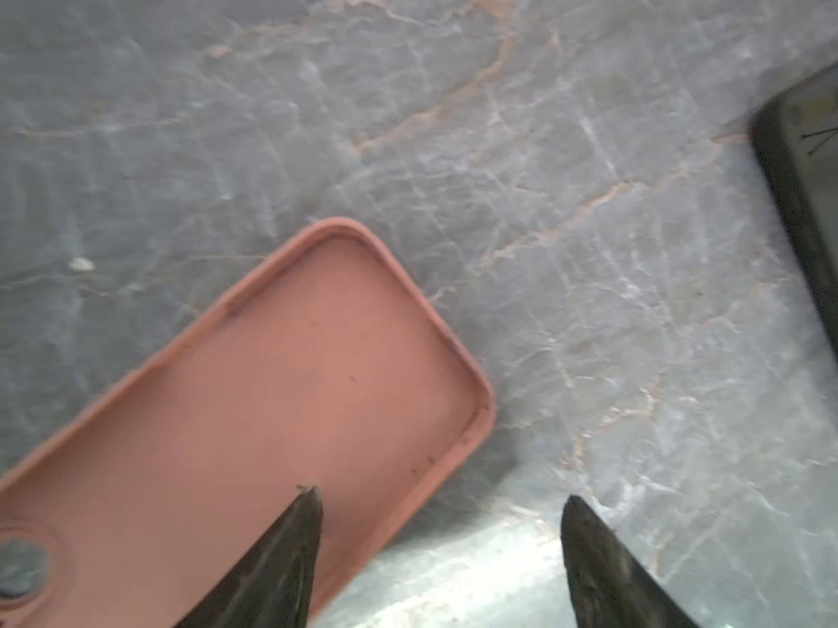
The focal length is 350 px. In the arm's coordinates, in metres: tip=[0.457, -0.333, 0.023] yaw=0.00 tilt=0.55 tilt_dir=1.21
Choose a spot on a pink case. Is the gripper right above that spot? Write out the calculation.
Pink case: pixel (261, 414)
Going straight down, the gripper lands at: (426, 491)
Error right in the image ~ -0.046 m
Error up in the image ~ 0.025 m
Image right, in the arm's axes = (cos(yaw), sin(yaw)) = (cos(0.00), sin(0.00)) = (1.000, 0.000)
Image up, in the arm's axes = (-sin(yaw), cos(yaw)) = (0.000, 1.000)
Move = error right * image right + error up * image up = -0.046 * (1.000, 0.000) + 0.025 * (0.000, 1.000) = (-0.046, 0.025) m
Goal = tip + move = (0.457, -0.333) + (-0.046, 0.025) = (0.411, -0.308) m
Length of the move = sqrt((-0.046)**2 + 0.025**2) = 0.052 m
Lined up (within 0.02 m)? 0.052 >= 0.02, so no
